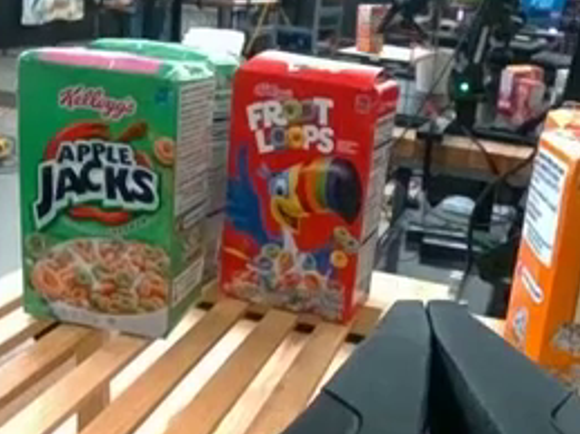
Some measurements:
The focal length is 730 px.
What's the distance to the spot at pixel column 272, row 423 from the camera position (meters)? About 0.289 m
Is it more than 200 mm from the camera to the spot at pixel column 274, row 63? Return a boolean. True
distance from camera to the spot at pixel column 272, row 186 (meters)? About 0.363 m
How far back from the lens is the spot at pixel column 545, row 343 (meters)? About 0.244 m
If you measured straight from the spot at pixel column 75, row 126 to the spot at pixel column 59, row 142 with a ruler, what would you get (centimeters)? About 1.1 cm
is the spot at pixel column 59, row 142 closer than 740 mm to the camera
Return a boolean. True
